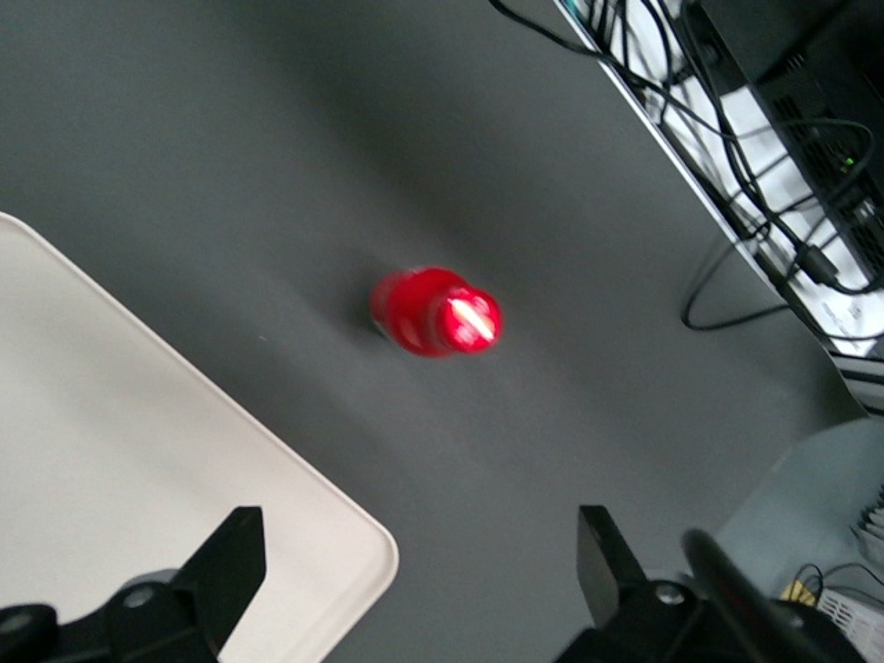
Q: Does the red cap located at x=471, y=321 measure wider than 4.9 cm? Return JSON.
A: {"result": false}
Q: To move the red cap located at x=471, y=321 onto the spot where the bottle located at x=428, y=310 is, which way and how far in camera left/right, up/down and forward/back? Use centimeters. No need to be exact. Count right and up and forward as positive. Return JSON.
A: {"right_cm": -2, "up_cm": 1, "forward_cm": 3}
